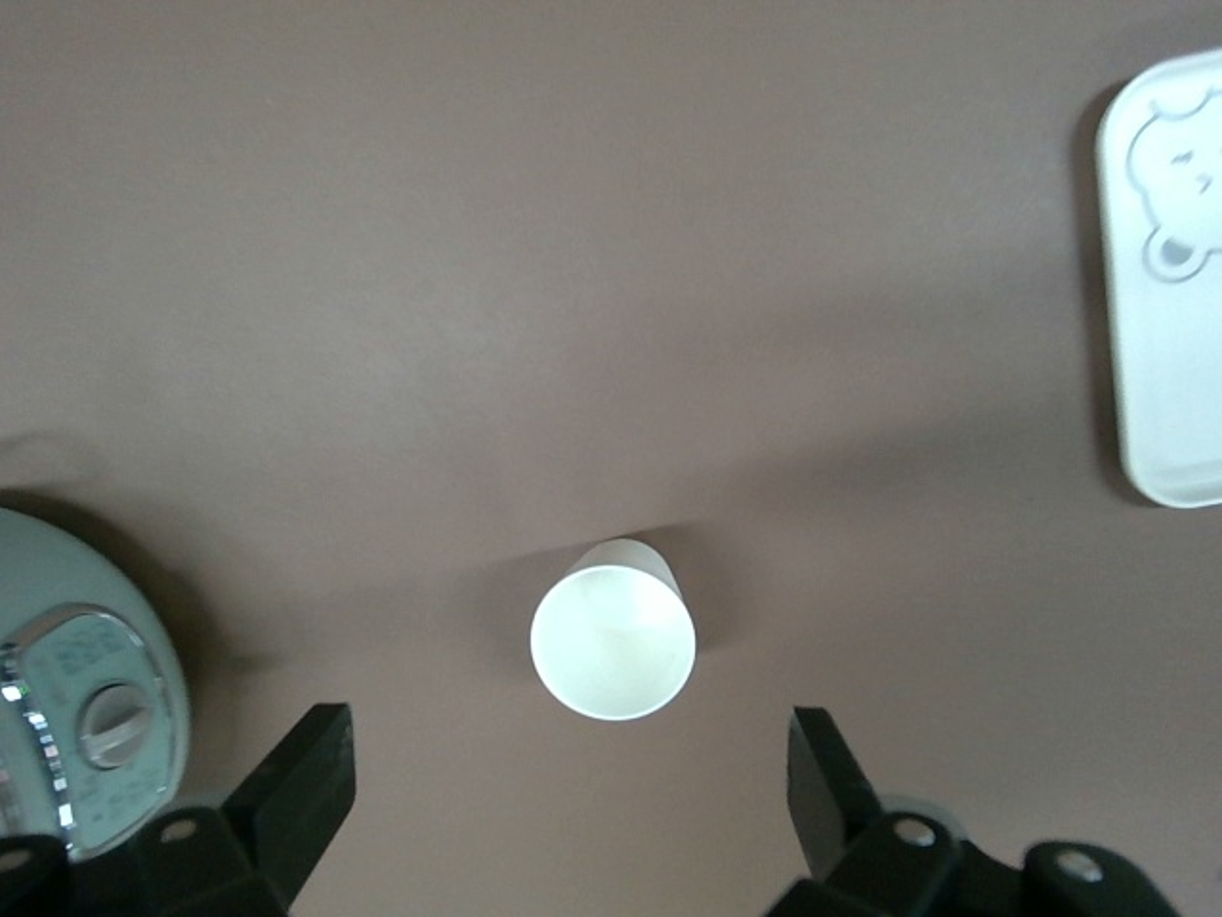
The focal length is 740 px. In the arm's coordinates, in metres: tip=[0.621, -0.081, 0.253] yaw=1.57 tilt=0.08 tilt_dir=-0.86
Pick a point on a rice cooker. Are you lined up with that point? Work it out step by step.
Rice cooker: pixel (86, 715)
Going straight down, the gripper lands at: (628, 511)
Gap right in the picture: about -0.258 m
Gap up in the picture: about -0.078 m
Picture right, in the arm's axes = (cos(yaw), sin(yaw)) = (cos(1.57), sin(1.57)) = (0.001, 1.000)
Picture up, in the arm's axes = (-sin(yaw), cos(yaw)) = (-1.000, 0.001)
Move = gap right * picture right + gap up * picture up = -0.258 * (0.001, 1.000) + (-0.078) * (-1.000, 0.001) = (0.078, -0.258) m
Goal = tip + move = (0.621, -0.081) + (0.078, -0.258) = (0.699, -0.339) m
Distance to move = sqrt(0.078^2 + (-0.258)^2) = 0.270 m
Lined up (within 0.02 m)? 0.270 >= 0.02, so no
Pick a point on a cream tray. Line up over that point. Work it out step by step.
Cream tray: pixel (1165, 285)
Going straight down, the gripper lands at: (628, 511)
Gap right in the picture: about 0.277 m
Gap up in the picture: about 0.116 m
Picture right, in the arm's axes = (cos(yaw), sin(yaw)) = (cos(1.57), sin(1.57)) = (0.001, 1.000)
Picture up, in the arm's axes = (-sin(yaw), cos(yaw)) = (-1.000, 0.001)
Move = gap right * picture right + gap up * picture up = 0.277 * (0.001, 1.000) + 0.116 * (-1.000, 0.001) = (-0.116, 0.277) m
Goal = tip + move = (0.621, -0.081) + (-0.116, 0.277) = (0.505, 0.196) m
Distance to move = sqrt((-0.116)^2 + 0.277^2) = 0.300 m
Lined up before the move (within 0.02 m)? 0.300 >= 0.02, so no
